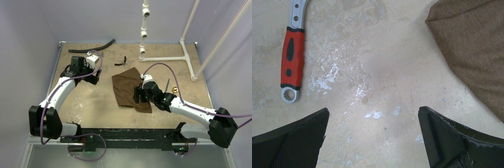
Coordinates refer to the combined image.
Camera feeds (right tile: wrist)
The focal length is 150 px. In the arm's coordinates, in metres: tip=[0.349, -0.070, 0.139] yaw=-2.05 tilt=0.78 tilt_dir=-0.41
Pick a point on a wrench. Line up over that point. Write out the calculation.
Wrench: at (292, 59)
Where the gripper would land: (383, 95)
Offset right in the image ≈ -0.158 m
Offset up in the image ≈ 0.062 m
Image right, in the arm's axes = (cos(yaw), sin(yaw)) = (cos(-2.05), sin(-2.05)) = (-0.461, -0.887)
Image up, in the arm's axes = (-sin(yaw), cos(yaw)) = (0.887, -0.461)
Move = offset right × image right + offset up × image up = -0.158 × (-0.461, -0.887) + 0.062 × (0.887, -0.461) = (0.128, 0.112) m
Goal = tip + move = (0.349, -0.070) + (0.128, 0.112) = (0.477, 0.042) m
Length of the move = √(0.128² + 0.112²) = 0.170 m
Lined up to begin with (within 0.02 m)? 0.170 ≥ 0.02, so no
